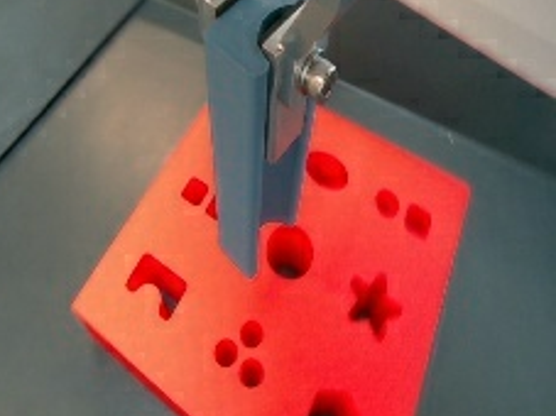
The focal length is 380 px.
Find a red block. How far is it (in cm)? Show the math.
Location: (307, 375)
Opposite edges: (131, 217), (424, 370)
Apparent span = √((424 - 131)² + (370 - 217)²) = 331 px
True span ≈ 22.9 cm
Distance = focal length · true span / apparent span = 380 · 22.9 / 331 = 26.3 cm
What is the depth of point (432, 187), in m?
0.312
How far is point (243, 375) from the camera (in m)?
0.260
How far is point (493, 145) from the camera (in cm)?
38.4
